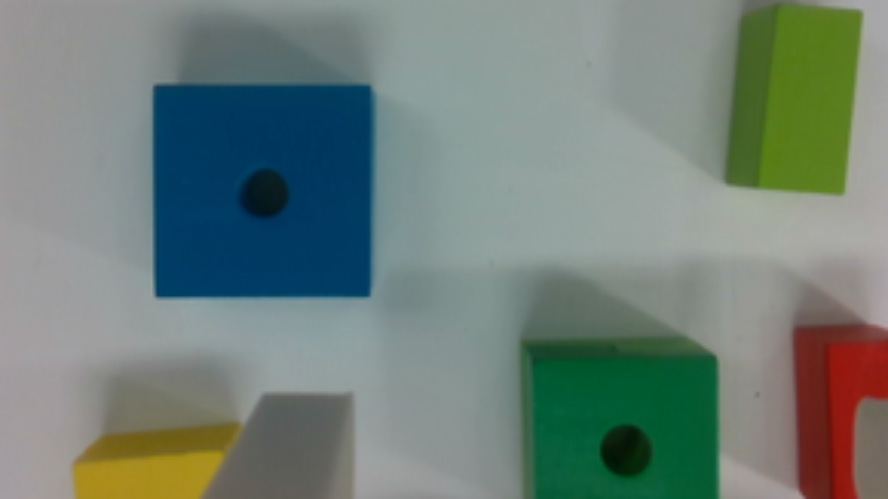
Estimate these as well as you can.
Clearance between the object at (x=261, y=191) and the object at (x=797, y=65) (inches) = 4.8
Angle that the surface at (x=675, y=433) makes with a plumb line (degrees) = 88
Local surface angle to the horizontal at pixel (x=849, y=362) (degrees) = 6
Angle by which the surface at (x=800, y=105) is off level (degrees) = 2
